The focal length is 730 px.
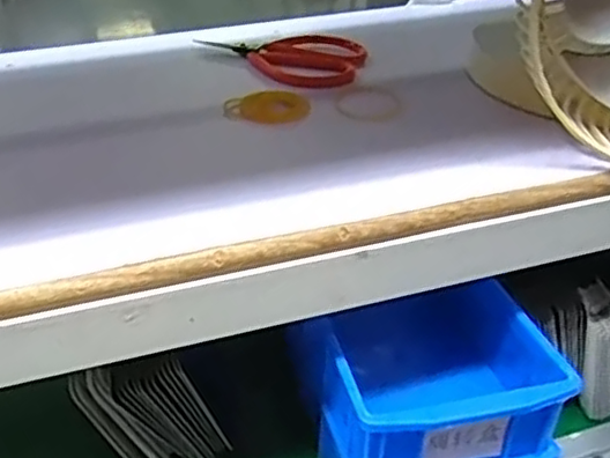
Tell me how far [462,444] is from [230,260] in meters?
0.19

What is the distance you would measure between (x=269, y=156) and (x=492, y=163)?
0.14 metres

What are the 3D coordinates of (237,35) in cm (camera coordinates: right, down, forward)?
(-5.7, -16.3, 60.3)

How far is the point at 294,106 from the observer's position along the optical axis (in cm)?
49.1

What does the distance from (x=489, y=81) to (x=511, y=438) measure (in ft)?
0.80

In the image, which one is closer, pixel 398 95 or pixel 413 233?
pixel 413 233

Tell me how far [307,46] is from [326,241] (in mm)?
230

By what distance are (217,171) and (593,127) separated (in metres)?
0.23

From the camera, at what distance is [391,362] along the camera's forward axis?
530mm

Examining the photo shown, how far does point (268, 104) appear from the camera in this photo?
49.0cm

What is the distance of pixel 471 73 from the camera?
0.55 meters

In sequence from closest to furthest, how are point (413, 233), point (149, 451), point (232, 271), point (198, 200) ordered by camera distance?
1. point (232, 271)
2. point (413, 233)
3. point (198, 200)
4. point (149, 451)

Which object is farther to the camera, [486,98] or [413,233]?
[486,98]

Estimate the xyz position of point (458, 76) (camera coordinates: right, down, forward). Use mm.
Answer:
(112, -113, 546)

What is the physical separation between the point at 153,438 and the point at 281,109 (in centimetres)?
23.6

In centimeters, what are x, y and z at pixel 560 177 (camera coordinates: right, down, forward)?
(14.6, -3.1, 43.8)

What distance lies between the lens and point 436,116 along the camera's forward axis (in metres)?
0.50

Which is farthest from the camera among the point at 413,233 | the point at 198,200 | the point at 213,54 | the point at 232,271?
the point at 213,54

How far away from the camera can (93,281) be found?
339mm

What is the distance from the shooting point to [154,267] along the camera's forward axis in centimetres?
34.9

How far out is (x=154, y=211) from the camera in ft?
1.45

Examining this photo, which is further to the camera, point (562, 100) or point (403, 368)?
point (403, 368)

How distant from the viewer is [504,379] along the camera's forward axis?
53.2 centimetres
